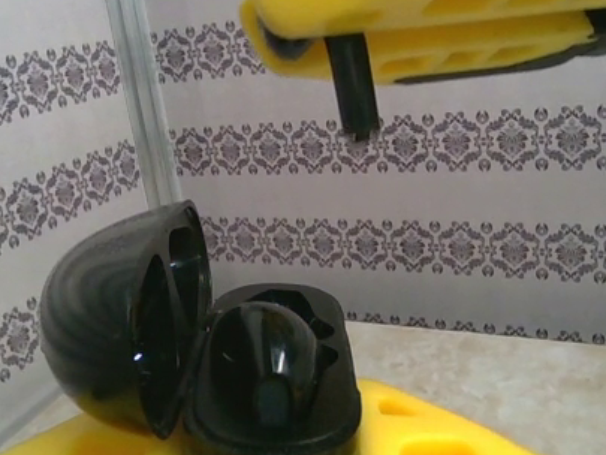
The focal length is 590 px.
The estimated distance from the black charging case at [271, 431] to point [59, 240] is 69.7 centimeters.
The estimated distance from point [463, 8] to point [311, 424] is 6.1 centimeters.
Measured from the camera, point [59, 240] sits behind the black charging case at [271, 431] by 63.3 centimeters.
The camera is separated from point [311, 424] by 6.3 centimeters.
